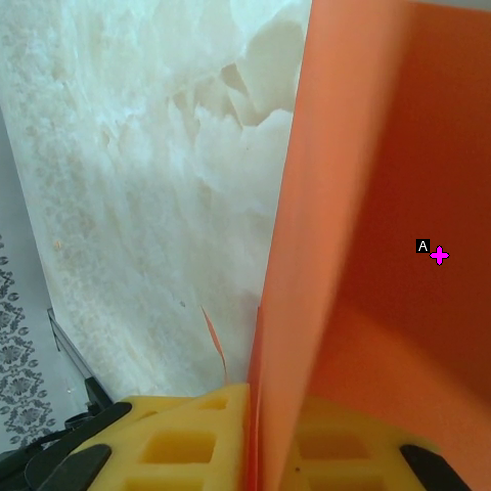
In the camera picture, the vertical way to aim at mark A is up.
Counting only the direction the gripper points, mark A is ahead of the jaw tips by 0.7 centimeters.
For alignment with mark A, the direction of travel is right.
